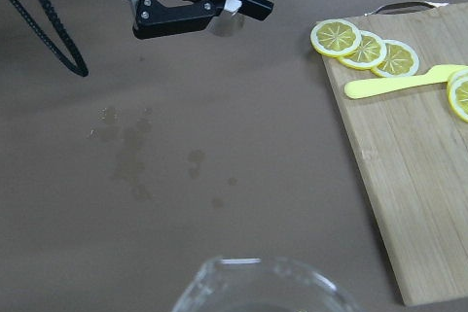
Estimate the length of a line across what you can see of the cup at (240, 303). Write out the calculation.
True size ≈ 15.8 cm
Edges: (177, 303), (354, 303)
Size in the image = 354 − 177 = 177 px
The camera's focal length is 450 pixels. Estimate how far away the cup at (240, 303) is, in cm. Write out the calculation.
Distance = focal length × true size ÷ size in the image = 450 × 15.8 ÷ 177 = 40.2 cm
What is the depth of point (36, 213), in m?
0.454
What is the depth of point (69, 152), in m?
0.489
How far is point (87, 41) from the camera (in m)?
0.571
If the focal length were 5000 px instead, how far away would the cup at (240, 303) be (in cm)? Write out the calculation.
Distance = focal length × true size ÷ size in the image = 5000 × 15.8 ÷ 177 = 446.3 cm
